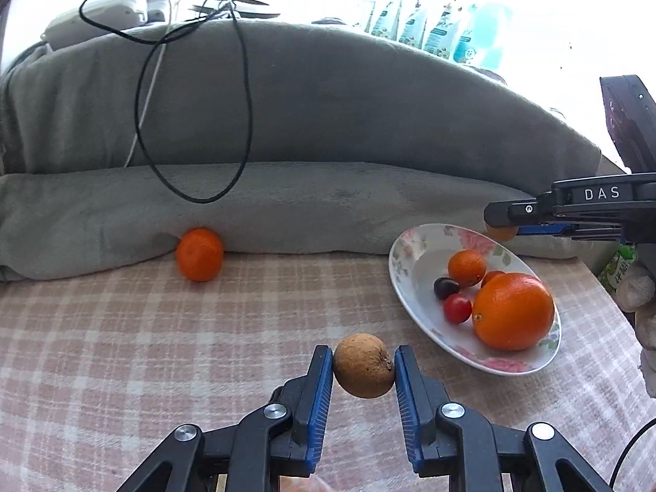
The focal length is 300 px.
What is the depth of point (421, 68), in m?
0.23
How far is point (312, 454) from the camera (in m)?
0.07
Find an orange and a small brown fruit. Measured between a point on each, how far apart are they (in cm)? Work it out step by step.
Orange: pixel (514, 308), depth ≈ 20.5 cm
Small brown fruit: pixel (363, 361), depth ≈ 11.0 cm
Offset in the image plane ≈ 11.4 cm
Depth offset = 20.5 - 11.0 = 9.5 cm
Total distance = √(offset in the image plane² + depth offset²) = √(11.4² + 9.5²) = 14.8 cm
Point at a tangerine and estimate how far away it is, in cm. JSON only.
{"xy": [465, 266], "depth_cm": 26.8}
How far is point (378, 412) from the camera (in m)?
0.18
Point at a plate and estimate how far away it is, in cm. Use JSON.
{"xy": [419, 255], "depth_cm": 28.2}
